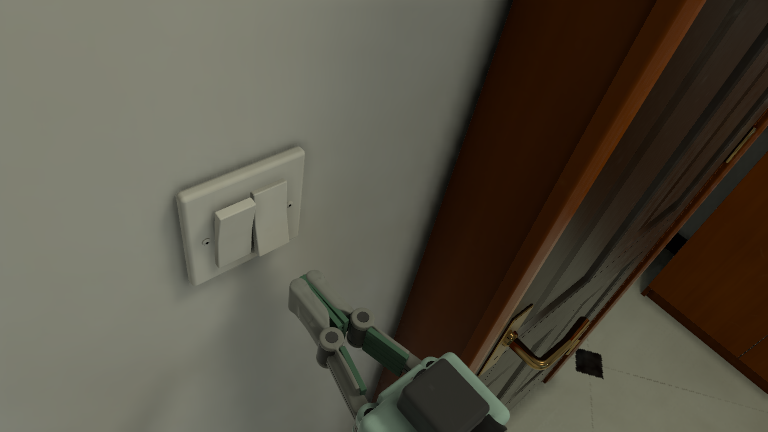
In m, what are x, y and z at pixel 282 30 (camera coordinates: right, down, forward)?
(-0.053, -0.098, 0.289)

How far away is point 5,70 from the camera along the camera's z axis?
0.212 meters

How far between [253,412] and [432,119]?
38.4cm

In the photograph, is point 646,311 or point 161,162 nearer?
point 161,162

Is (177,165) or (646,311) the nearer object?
(177,165)

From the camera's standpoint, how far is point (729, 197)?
1.768 metres

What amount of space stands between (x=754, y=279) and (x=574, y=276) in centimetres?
136.9

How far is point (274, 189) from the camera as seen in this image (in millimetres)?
351

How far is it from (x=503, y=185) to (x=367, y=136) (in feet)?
0.489

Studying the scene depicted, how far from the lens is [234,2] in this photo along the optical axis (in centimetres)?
25.9

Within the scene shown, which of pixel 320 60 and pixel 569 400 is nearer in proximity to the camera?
pixel 320 60

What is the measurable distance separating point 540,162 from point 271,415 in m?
0.436

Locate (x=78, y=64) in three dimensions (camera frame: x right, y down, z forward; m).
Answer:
(-0.128, -0.063, 0.229)

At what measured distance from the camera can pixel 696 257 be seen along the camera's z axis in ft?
6.346

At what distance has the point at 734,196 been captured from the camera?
175.5 centimetres

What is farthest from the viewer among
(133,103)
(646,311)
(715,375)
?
(646,311)

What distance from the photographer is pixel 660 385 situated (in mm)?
1920

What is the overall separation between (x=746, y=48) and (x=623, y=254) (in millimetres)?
514

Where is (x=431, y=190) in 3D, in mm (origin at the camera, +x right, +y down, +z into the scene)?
(47, -25, 541)

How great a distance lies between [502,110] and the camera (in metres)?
0.457

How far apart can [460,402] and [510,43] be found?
278 millimetres

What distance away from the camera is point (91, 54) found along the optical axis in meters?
0.230

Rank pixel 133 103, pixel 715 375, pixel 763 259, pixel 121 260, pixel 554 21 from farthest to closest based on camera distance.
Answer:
pixel 715 375 > pixel 763 259 > pixel 554 21 > pixel 121 260 > pixel 133 103
